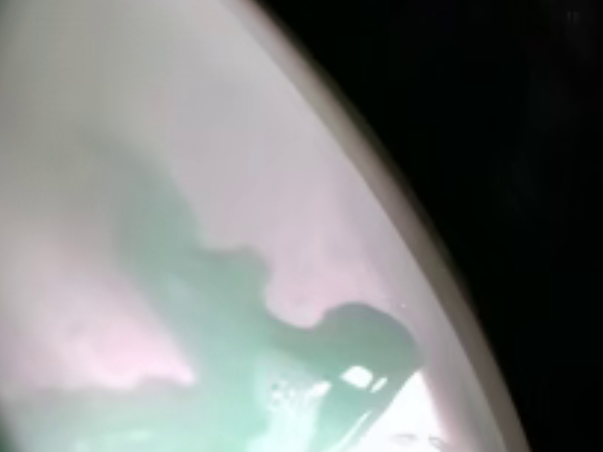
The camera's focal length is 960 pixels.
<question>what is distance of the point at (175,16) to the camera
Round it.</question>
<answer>In this image, the depth of the point at (175,16) is roughly 4 in.</answer>
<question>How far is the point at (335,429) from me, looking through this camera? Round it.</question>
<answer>The camera sees the point at (335,429) at a depth of 4 in.</answer>
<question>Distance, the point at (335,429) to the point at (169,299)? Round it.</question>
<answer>Going straight from the point at (335,429) to the point at (169,299) covers 1 in.</answer>
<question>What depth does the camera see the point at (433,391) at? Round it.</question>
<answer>The distance between the lens and the point at (433,391) is 4 in.</answer>
